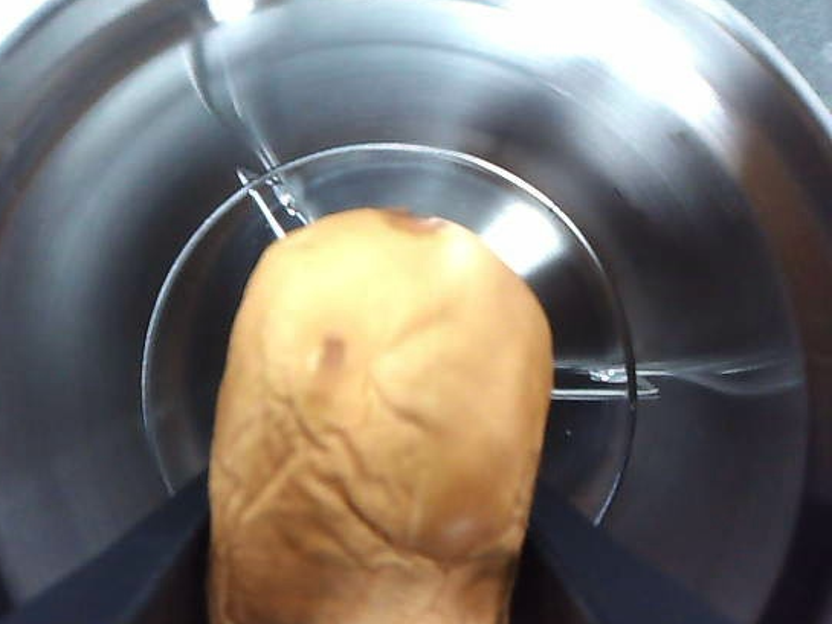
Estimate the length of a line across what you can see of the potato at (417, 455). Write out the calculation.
True span ~ 4.3 cm
Edges: (214, 433), (537, 469)
Span in pixels = sqrt((537 - 214)**2 + (469 - 433)**2) = 325 px
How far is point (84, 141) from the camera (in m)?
0.136
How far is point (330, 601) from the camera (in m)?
0.081
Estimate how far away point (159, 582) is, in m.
0.082
